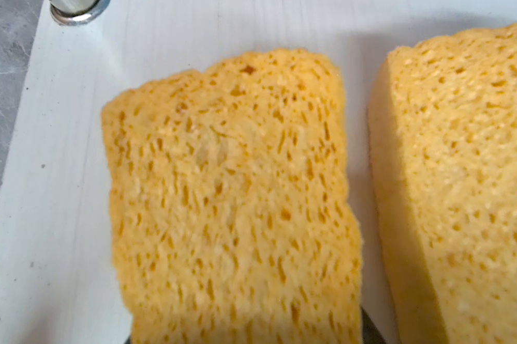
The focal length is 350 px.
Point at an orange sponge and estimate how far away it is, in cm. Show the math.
Pixel: (230, 201)
Edge pixels: (112, 263), (361, 244)
Apparent size = sqrt((361 - 112)^2 + (263 - 244)^2) = 250 px
Real size: about 5.1 cm
Distance from the camera = focal length * real size / apparent size = 350 * 5.1 / 250 = 7.1 cm
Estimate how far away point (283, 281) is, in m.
0.07
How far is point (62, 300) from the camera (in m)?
0.12
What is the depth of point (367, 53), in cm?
15.0
